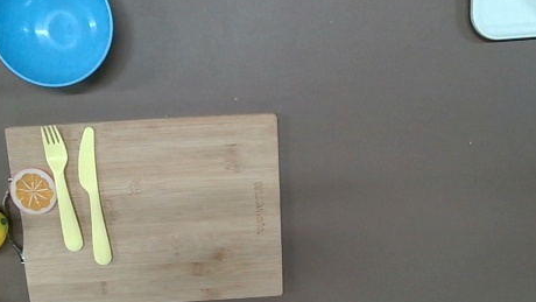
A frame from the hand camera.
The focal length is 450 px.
Input: For the sentence 'the orange near (33, 187) is ___ than the blue bowl near (48, 13)', which word would give a correct statement, bigger or smaller?
Output: smaller
Input: Does moving the blue bowl near (48, 13) to the image centre require decreasing its x-coordinate?
Output: no
Input: Would taping a card over the right half of the image leave the blue bowl near (48, 13) mostly uncovered?
Output: yes
Input: Someone mistakenly called the bigger of these two the smaller one. Which did they call smaller, the orange near (33, 187) or the blue bowl near (48, 13)?
Output: the blue bowl
